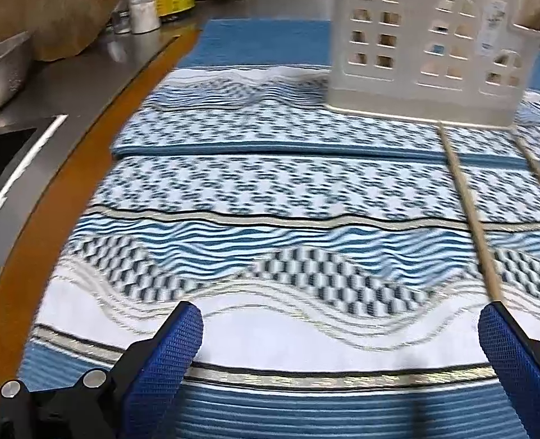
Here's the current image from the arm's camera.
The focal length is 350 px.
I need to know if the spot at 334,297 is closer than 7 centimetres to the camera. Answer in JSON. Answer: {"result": false}
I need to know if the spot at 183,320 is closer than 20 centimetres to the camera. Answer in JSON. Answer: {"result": true}
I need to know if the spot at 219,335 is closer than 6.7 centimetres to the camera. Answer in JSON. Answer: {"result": false}
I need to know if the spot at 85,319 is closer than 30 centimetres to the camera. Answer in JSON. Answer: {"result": true}
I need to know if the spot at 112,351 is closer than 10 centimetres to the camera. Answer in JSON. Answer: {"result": false}
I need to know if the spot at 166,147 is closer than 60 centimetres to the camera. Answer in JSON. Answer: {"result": true}
